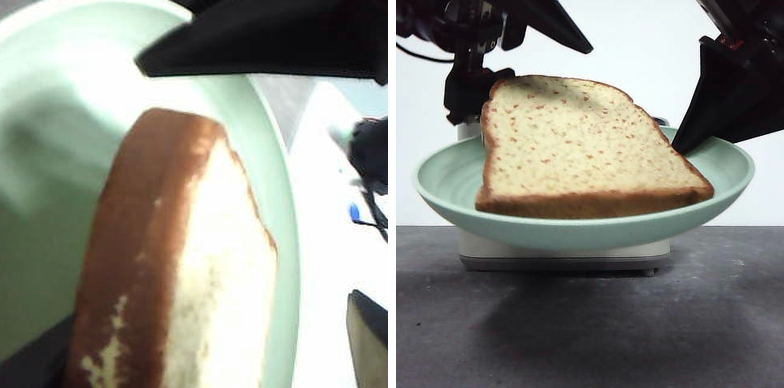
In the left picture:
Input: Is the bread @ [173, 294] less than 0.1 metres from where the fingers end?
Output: yep
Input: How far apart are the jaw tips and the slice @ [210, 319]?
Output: about 2.6 centimetres
